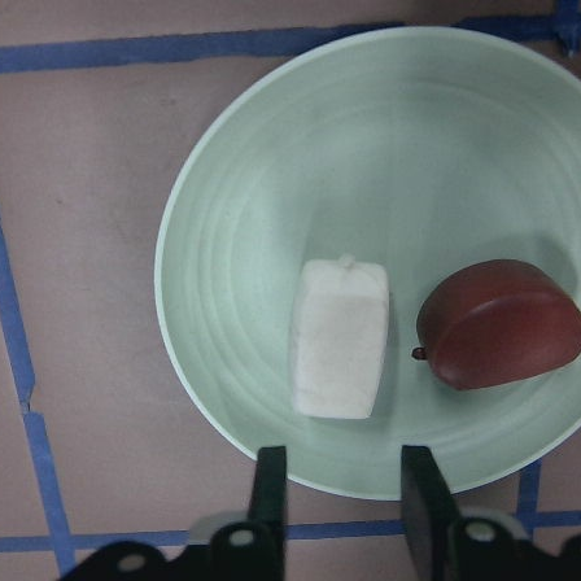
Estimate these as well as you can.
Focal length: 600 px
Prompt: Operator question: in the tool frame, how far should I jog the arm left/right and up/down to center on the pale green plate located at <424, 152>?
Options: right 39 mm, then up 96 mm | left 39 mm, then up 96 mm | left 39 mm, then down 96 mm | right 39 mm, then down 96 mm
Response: right 39 mm, then up 96 mm

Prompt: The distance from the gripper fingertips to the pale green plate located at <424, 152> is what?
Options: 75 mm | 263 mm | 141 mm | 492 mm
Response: 141 mm

